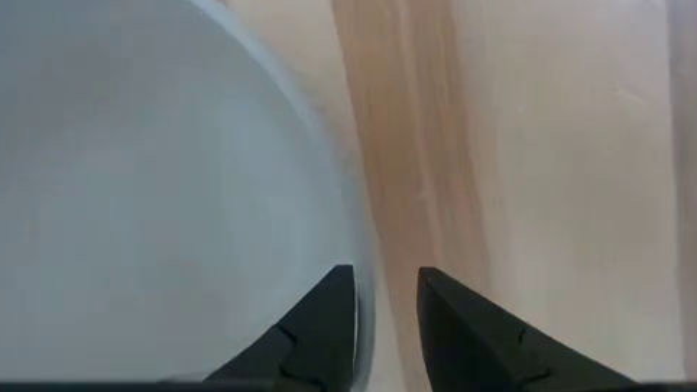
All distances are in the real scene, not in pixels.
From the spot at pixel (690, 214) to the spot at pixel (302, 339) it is 5.0 in.
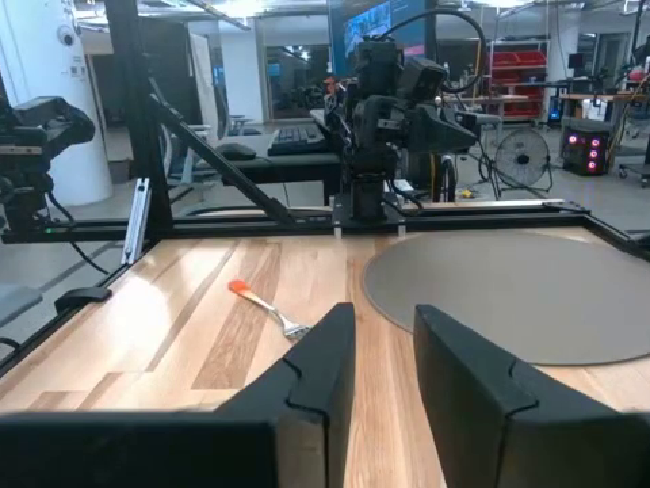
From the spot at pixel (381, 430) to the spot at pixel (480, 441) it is 11.2 in.
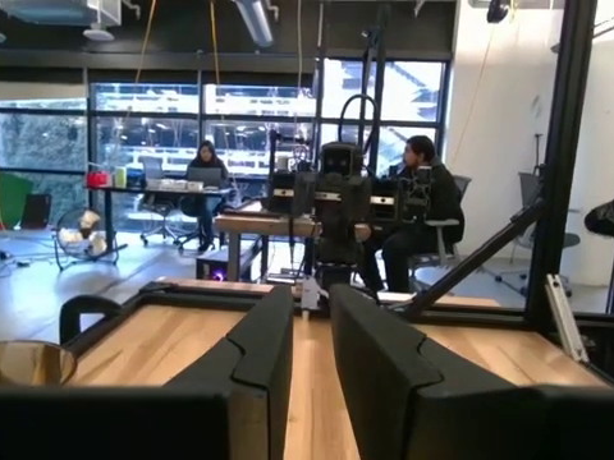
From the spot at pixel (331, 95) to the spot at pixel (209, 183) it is 66.8 in.
